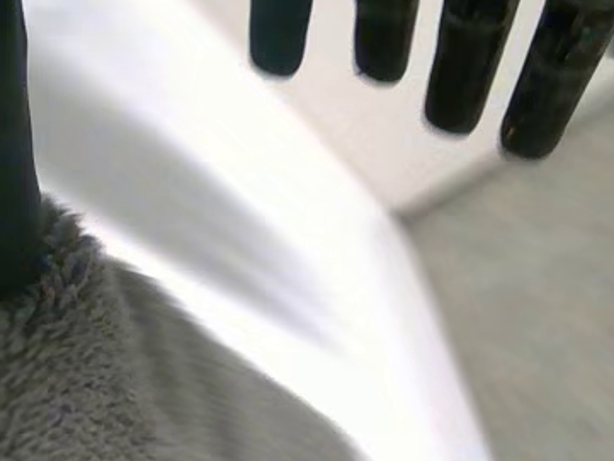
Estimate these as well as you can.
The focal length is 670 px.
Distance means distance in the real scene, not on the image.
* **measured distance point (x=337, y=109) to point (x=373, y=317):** 27.6cm
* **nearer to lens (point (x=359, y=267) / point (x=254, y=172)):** point (x=254, y=172)
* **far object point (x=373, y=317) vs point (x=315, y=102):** point (x=315, y=102)
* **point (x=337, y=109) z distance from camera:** 77.5cm
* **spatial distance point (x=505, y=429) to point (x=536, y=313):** 13.5cm
